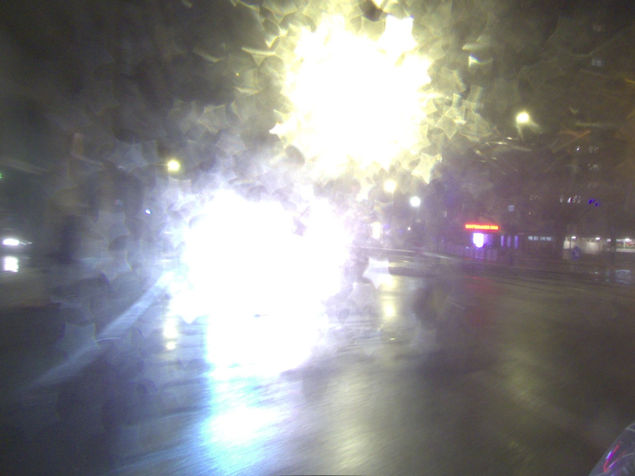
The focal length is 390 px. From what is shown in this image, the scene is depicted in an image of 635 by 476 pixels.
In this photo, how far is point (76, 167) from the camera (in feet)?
33.2

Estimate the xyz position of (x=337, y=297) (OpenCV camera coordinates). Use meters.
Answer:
(0.49, 1.39, 9.53)

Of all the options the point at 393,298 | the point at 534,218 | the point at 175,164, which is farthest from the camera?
the point at 534,218

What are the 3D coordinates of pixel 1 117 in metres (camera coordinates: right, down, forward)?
(-5.24, -1.93, 6.60)

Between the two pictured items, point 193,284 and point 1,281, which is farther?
point 193,284

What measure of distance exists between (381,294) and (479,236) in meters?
58.0

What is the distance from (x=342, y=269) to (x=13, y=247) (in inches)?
447

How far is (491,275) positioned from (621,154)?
4096 cm

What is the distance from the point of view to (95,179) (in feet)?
39.9

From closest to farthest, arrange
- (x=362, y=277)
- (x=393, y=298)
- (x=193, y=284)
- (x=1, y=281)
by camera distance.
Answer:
(x=1, y=281) < (x=393, y=298) < (x=193, y=284) < (x=362, y=277)

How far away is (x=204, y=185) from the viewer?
37.0 metres

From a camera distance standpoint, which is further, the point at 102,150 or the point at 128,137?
the point at 128,137

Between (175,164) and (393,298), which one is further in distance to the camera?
(175,164)

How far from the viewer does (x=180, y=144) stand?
17854 millimetres

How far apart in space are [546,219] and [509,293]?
5805 centimetres

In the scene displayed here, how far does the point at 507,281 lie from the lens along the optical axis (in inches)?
529

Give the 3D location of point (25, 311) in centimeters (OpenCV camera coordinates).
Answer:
(-489, 118, 668)

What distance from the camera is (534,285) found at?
1220 centimetres

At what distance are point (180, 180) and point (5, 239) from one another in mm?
31172

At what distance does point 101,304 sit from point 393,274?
10458 mm

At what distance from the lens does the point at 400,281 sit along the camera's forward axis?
12.6 meters

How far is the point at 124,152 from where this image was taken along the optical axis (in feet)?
52.0

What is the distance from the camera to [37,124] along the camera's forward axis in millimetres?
8471
